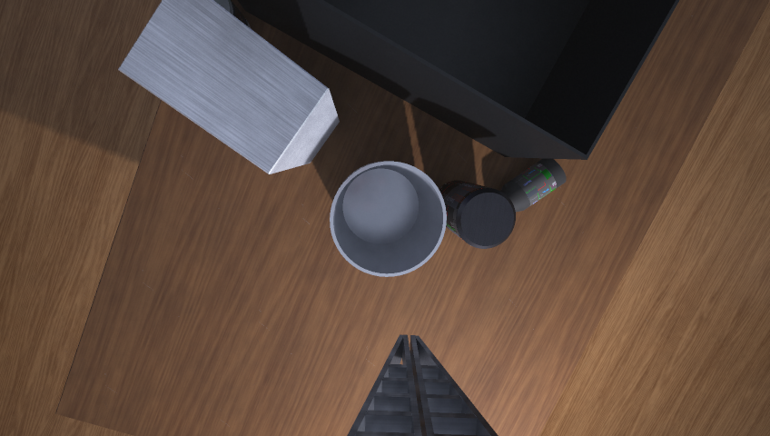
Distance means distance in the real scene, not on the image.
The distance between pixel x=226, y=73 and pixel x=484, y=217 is 277 millimeters.
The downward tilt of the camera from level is 79°.
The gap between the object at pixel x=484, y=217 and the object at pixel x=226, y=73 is 158 millimeters.
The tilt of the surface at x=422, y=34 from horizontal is 0°.
